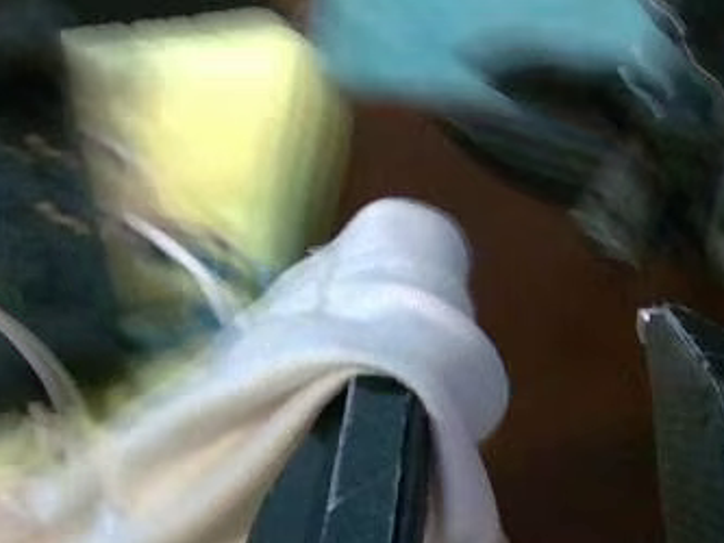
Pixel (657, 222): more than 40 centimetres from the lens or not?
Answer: No.
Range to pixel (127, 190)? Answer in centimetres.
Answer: Around 41.7 centimetres.
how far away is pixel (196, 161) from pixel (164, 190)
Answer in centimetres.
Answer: Around 2.0 centimetres.
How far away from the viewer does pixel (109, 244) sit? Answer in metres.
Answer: Around 0.367 metres.
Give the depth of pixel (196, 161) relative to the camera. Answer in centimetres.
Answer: Around 41.9 centimetres.
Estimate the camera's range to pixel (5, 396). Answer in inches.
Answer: Around 12.9 inches.
